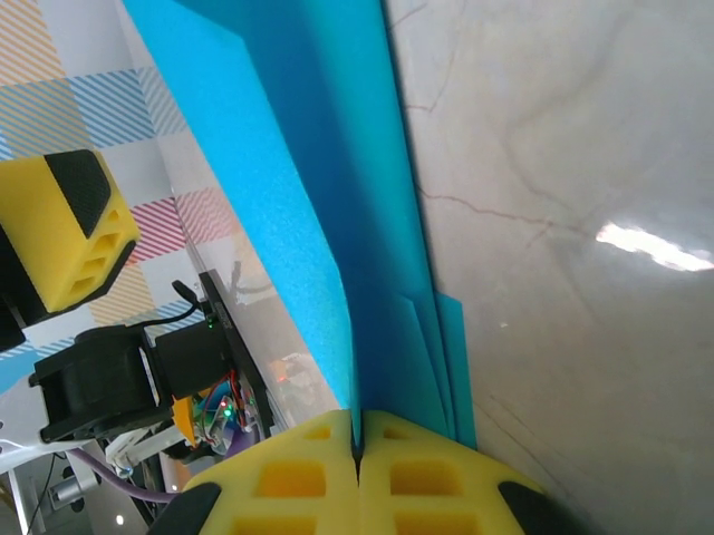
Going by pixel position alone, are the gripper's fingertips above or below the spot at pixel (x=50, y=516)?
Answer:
Above.
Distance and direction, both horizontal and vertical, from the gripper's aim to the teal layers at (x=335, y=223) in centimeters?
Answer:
Left: 0.4 centimetres, up: 4.7 centimetres.
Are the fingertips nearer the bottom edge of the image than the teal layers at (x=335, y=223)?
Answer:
Yes.
